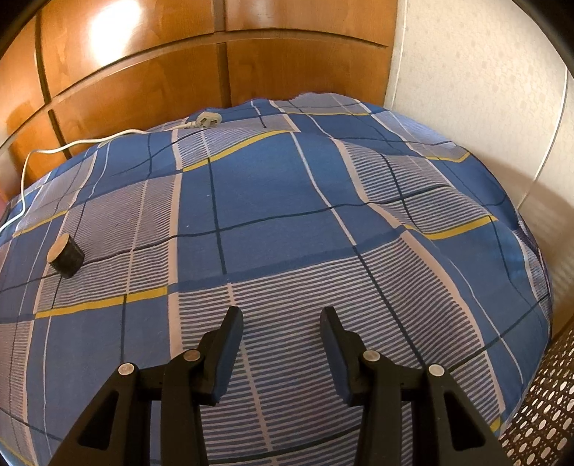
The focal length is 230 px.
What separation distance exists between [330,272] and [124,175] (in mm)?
273

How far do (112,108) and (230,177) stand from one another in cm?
35.3

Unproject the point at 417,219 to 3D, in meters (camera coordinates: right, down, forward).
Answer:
(0.121, -0.014, 0.187)

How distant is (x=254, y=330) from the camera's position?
4.63 inches

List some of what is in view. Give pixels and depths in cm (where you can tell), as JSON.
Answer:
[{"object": "plug", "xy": [209, 119], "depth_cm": 29.2}, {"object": "white wall", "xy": [470, 69]}]

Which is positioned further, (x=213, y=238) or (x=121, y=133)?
(x=121, y=133)

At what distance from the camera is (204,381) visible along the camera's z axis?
0.196 ft

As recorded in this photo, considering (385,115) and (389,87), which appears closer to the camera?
(385,115)

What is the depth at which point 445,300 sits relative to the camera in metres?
0.106

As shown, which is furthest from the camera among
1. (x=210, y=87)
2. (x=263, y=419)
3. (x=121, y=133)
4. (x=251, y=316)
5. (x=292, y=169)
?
(x=210, y=87)

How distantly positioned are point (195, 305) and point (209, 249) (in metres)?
0.045

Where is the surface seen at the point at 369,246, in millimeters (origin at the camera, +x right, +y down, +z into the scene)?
(61, 9, 160)

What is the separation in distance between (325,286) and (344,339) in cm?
5.6

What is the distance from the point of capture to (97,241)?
162 millimetres

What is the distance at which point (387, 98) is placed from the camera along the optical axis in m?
0.469

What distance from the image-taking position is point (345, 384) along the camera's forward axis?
2.47 inches

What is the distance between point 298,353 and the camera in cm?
10.9

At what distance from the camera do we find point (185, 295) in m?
0.130
